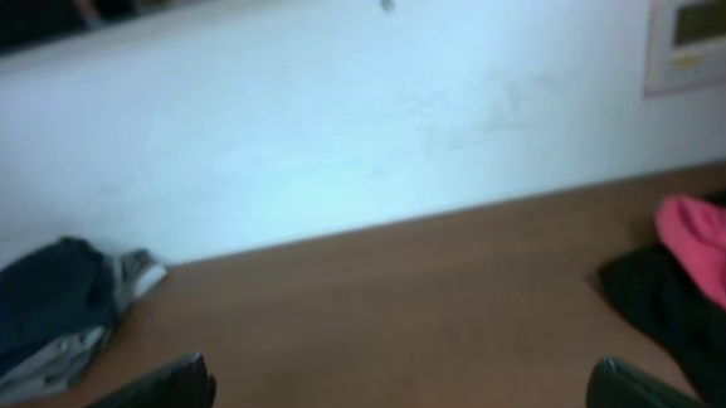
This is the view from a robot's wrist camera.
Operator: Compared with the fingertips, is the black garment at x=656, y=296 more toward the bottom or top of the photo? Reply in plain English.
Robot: The black garment at x=656, y=296 is nearer the top of the photo than the fingertips.
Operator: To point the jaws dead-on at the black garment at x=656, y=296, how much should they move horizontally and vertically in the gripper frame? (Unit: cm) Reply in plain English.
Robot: In gripper coordinates, pointing the fingers straight at the black garment at x=656, y=296 calls for a shift of 27.1 centimetres to the right and 17.7 centimetres down.
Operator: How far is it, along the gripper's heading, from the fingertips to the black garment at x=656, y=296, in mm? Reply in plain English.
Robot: Along the tool axis, the black garment at x=656, y=296 sits beyond the tool tip by 291 millimetres.
